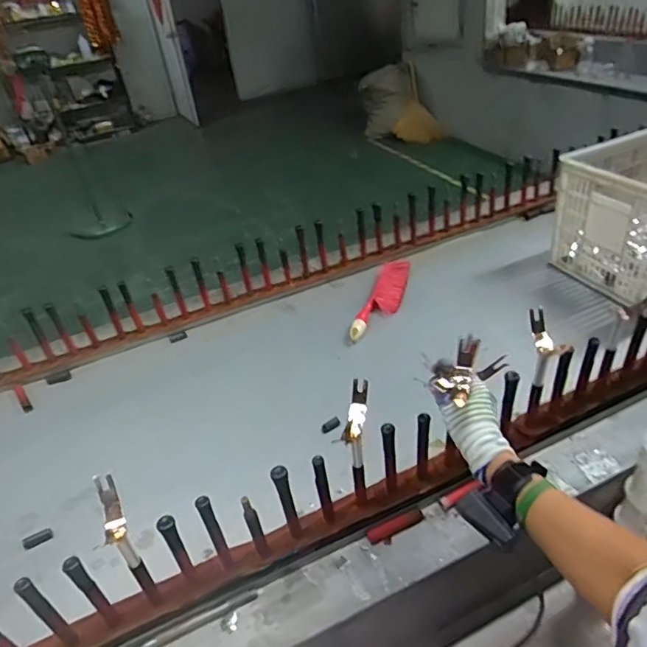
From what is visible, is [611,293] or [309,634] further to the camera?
[611,293]

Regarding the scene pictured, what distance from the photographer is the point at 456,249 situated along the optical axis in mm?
1252

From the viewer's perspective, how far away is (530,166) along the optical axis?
4.893ft

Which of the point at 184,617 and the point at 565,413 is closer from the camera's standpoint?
the point at 184,617

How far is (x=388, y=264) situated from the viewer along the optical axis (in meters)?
1.263

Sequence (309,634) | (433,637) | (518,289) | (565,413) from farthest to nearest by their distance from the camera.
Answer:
(518,289) → (565,413) → (433,637) → (309,634)

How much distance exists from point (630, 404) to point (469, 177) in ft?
2.485

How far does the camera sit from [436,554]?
0.710 m

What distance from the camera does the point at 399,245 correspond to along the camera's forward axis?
1377mm

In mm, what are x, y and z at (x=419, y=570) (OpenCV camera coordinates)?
(130, 335, 694)

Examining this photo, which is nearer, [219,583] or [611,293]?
[219,583]

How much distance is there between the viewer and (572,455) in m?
0.809

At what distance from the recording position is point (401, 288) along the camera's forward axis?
120.1cm

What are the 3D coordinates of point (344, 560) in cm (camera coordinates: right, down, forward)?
(2.9, 33.1, 71.4)

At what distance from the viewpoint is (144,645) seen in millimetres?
650

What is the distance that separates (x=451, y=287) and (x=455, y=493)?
1.888 feet

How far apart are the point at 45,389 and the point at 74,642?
586 millimetres

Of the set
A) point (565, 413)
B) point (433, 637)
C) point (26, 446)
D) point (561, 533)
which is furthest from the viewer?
point (26, 446)

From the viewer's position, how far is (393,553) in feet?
2.357

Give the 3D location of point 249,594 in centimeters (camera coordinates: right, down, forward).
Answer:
(-10.0, 36.7, 69.3)

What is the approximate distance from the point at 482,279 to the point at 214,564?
2.739ft

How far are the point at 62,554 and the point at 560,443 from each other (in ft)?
2.616

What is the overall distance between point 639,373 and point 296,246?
75.5 centimetres
